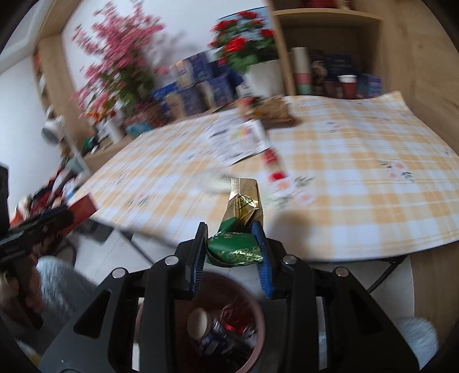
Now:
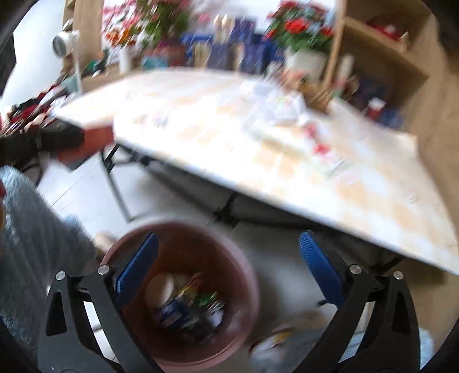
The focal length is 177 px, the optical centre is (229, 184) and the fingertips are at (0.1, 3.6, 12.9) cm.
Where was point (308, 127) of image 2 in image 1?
[265, 155]
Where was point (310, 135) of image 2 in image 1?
[267, 163]
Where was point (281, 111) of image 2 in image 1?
[241, 145]
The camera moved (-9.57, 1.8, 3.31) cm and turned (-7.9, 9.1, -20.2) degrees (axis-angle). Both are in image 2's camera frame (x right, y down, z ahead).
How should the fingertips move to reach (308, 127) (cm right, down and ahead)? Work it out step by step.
Same point in image 1: (265, 155)
Lens distortion: too large to triangulate
Estimated depth ≈ 27.7 cm
Right of the camera ≈ 13.7 cm
Down from the camera ≈ -9.9 cm
From the fingertips = (right, down, depth) - fingertips = (13.7, -9.9, 27.7) - (0.1, 3.6, 12.9) = (13.6, -13.5, 14.8) cm
Between the fingers? no
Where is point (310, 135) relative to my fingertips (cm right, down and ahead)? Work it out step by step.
Same point in image 1: (267, 163)
Lens distortion: too large to triangulate
Estimated depth ≈ 26.0 cm
Right of the camera ≈ 13.1 cm
Down from the camera ≈ -7.9 cm
From the fingertips = (right, down, depth) - fingertips = (13.1, -7.9, 26.0) - (0.1, 3.6, 12.9) = (13.0, -11.5, 13.1) cm
Between the fingers? no
